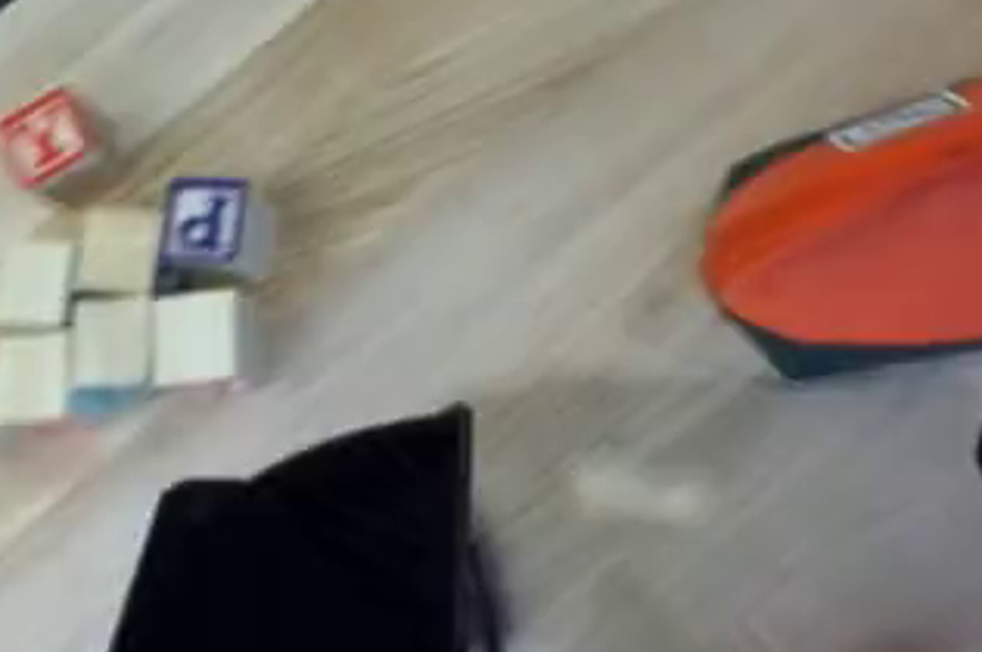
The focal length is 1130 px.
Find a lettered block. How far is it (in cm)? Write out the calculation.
Pixel: (215, 212)
Edges: (166, 223), (271, 234)
Size in the image = √((271 − 166)² + (234 − 223)²) = 106 px
Actual size ≈ 3.6 cm
Depth = focal length × actual size ÷ size in the image = 1130 × 3.6 ÷ 106 = 38.4 cm
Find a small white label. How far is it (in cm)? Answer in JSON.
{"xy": [912, 116], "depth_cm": 30.0}
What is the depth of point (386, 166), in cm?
41.2
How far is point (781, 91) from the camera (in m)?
0.389
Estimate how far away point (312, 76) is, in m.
0.424
